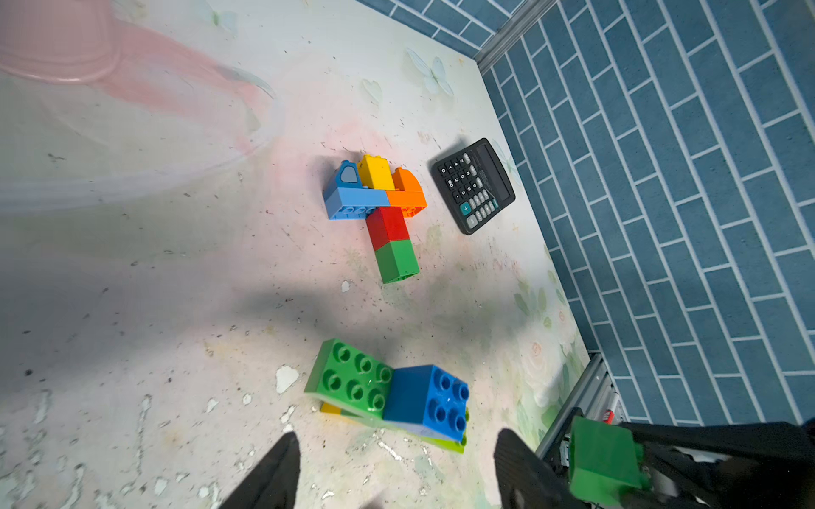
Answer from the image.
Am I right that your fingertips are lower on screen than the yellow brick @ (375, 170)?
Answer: Yes.
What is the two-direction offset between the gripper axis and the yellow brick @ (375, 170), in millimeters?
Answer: The alignment correction needed for the yellow brick @ (375, 170) in the end effector's frame is 26 mm left and 39 mm up.
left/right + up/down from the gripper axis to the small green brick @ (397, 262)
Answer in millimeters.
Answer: Move the gripper 1 mm left and 42 mm down.
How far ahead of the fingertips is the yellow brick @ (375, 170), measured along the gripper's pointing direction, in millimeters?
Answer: Approx. 276 mm.
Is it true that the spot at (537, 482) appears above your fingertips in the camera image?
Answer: No.
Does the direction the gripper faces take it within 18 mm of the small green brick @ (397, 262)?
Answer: no
